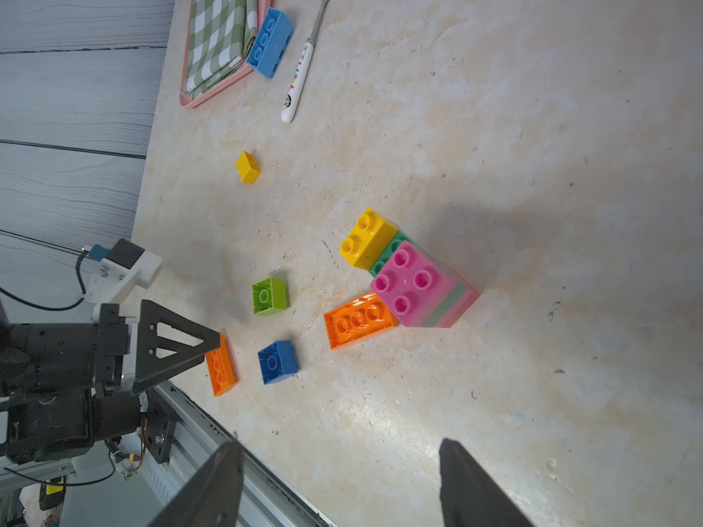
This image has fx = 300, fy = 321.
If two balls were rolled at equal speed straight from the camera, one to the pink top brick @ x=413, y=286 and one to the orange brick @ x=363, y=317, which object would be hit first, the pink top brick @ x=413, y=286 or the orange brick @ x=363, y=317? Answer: the pink top brick
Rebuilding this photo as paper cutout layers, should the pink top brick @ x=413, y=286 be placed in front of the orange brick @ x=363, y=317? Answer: yes
